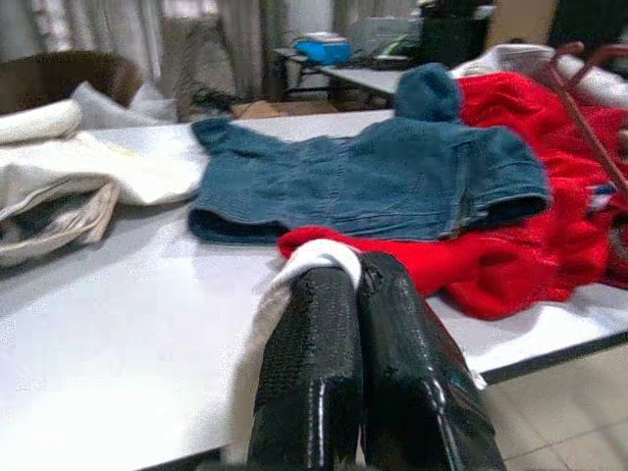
Checking: how far is point (x=474, y=294) from my camera right now? (Unit: centimetres)
about 28.8 cm
Say which is nearer to the lens: point (x=101, y=355) or point (x=26, y=245).
point (x=101, y=355)
I need to know: is point (x=90, y=366) over 40 cm from the camera? Return a boolean.
false
How far into the scene is point (x=479, y=178), counting from the camera? (Unit: centimetres)
about 31.4 cm
